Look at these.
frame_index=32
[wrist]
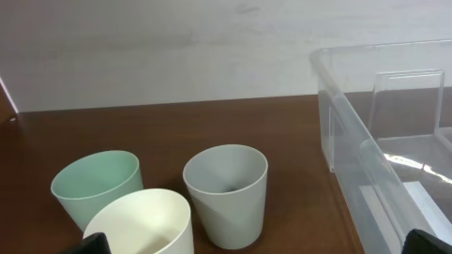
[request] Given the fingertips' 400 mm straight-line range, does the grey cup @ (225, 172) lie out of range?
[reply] no
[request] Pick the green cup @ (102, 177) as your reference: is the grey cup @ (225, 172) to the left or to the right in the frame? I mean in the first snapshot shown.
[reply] right
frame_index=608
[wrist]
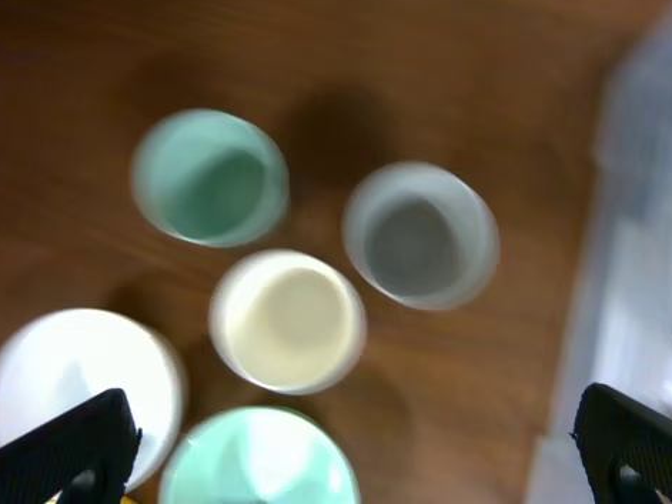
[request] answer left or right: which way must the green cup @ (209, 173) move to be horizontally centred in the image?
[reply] right
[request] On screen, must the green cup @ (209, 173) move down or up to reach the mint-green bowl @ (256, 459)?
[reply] down
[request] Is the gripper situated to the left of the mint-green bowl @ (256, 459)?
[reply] no
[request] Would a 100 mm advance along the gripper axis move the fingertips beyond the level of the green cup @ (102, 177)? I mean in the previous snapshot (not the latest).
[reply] no
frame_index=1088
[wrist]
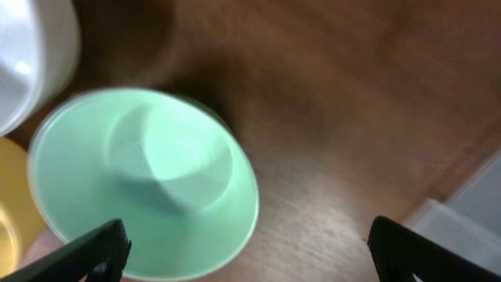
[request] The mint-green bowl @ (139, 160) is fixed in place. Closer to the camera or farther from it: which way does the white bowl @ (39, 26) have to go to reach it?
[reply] farther
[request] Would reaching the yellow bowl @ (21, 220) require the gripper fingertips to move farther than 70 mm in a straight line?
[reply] yes
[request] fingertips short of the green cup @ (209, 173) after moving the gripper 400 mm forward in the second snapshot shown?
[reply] no
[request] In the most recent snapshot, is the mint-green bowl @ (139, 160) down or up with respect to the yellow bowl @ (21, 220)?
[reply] up
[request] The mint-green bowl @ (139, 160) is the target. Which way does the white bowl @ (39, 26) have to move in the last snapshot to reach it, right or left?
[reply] right
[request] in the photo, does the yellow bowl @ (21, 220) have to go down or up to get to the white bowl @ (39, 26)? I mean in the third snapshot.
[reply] up
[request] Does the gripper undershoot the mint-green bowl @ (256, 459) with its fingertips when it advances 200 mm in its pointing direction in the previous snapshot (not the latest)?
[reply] no
